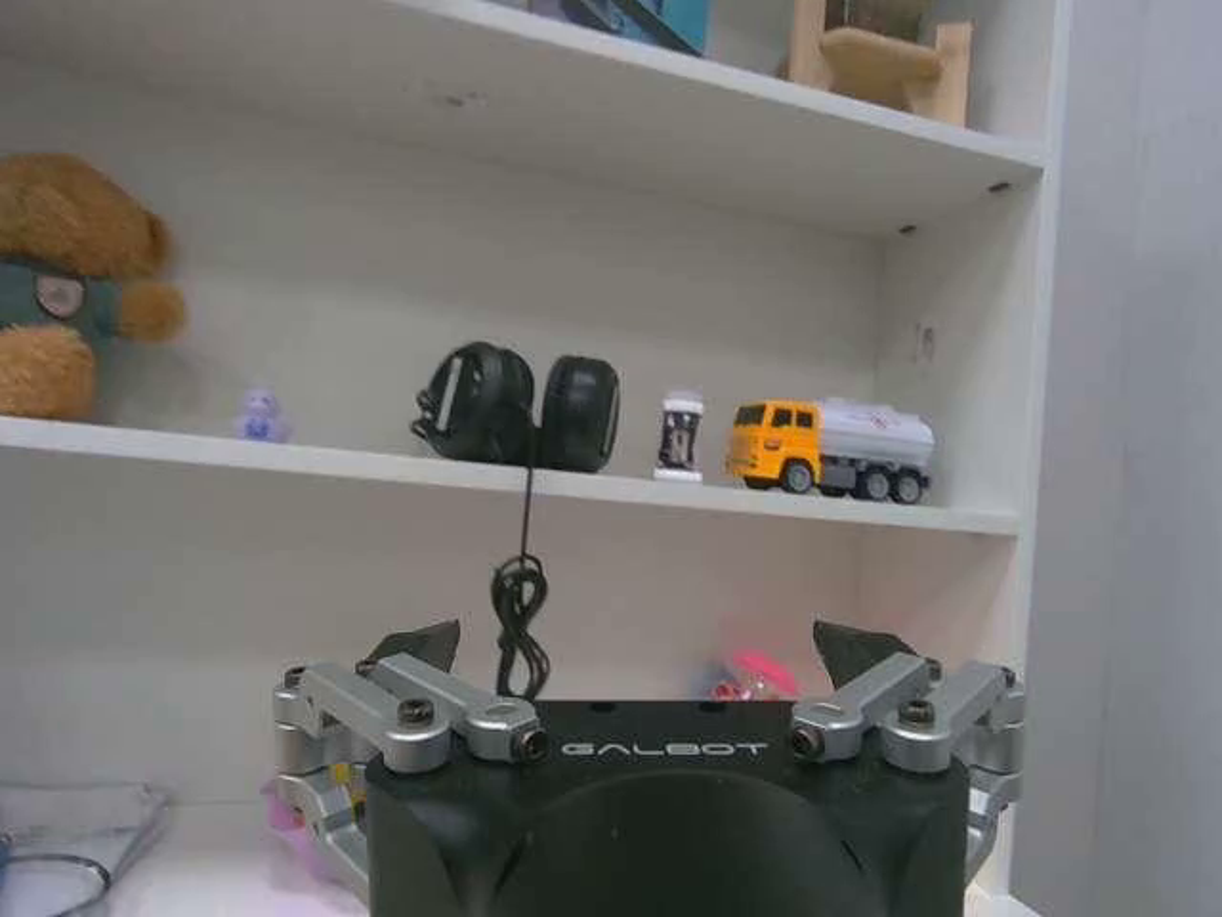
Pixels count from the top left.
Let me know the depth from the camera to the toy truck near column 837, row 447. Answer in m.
0.707m

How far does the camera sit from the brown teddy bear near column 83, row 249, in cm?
61.0cm

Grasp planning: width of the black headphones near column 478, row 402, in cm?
8.4cm

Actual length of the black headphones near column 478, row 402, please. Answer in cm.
16.8cm

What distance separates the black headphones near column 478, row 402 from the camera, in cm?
56.9cm

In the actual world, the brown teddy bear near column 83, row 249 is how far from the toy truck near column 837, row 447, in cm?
67.6cm

